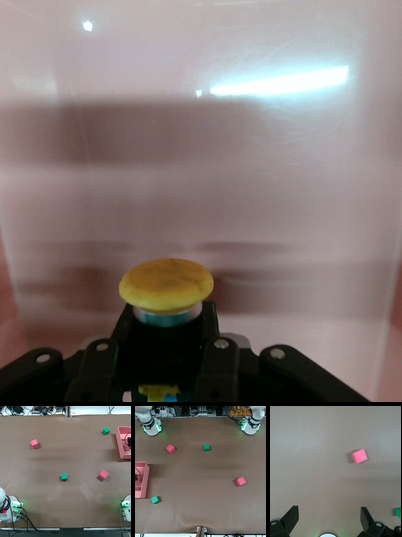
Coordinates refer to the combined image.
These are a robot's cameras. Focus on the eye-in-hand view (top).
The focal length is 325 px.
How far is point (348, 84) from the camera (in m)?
0.14
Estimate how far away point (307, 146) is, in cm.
15.3
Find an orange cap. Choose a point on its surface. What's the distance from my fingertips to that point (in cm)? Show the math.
Where the fingertips would meet: at (170, 320), depth: about 16.4 cm
Orange cap: at (165, 285), depth: about 12.9 cm
Ahead = object depth - fingertip depth = 12.9 - 16.4 = -3.5 cm
Right of the fingertips: about 0.0 cm
Down from the fingertips: about -2.7 cm
Total distance = sqrt(ahead^2 + right^2 + down^2) = sqrt((-3.5)^2 + 0.0^2 + (-2.7)^2) = 4.4 cm
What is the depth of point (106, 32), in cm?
14.6
